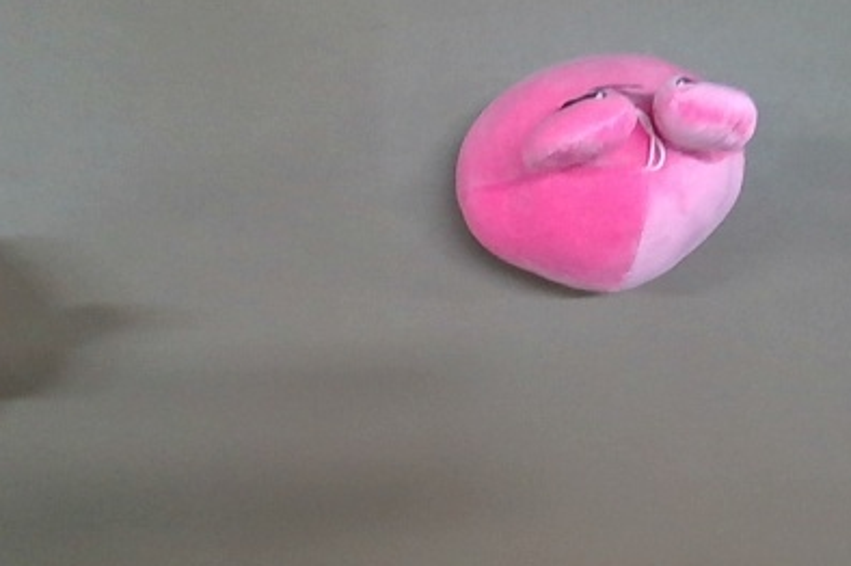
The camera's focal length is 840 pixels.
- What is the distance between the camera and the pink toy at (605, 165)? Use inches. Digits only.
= 18.8
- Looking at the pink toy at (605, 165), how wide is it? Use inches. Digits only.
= 6.6
